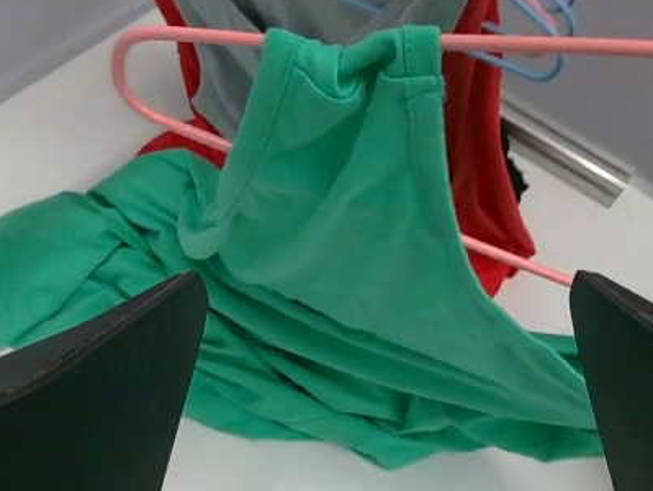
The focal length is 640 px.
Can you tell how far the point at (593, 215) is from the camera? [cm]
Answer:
From the viewpoint of this photo, the point at (593, 215) is 66.2 cm away.
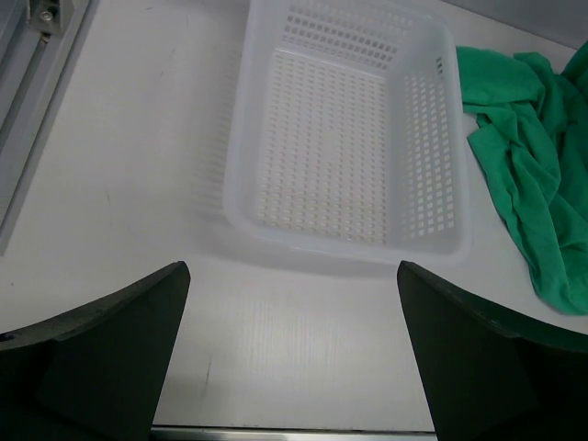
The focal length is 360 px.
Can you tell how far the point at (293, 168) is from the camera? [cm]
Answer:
From the viewpoint of this photo, the point at (293, 168) is 45.7 cm away.
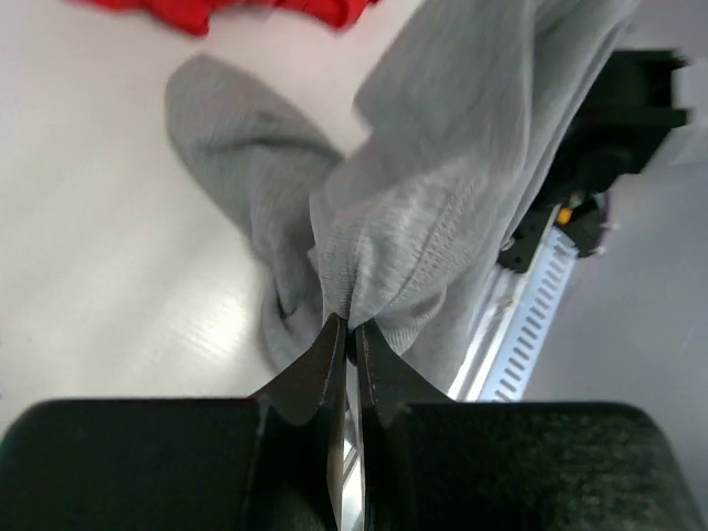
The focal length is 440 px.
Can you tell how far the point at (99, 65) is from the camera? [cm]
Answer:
From the viewpoint of this photo, the point at (99, 65) is 32.7 cm away.
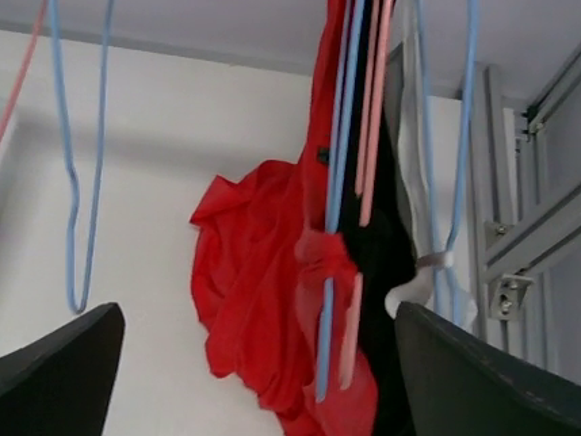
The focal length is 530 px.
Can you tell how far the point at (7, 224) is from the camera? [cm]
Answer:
From the viewpoint of this photo, the point at (7, 224) is 62.5 cm away.
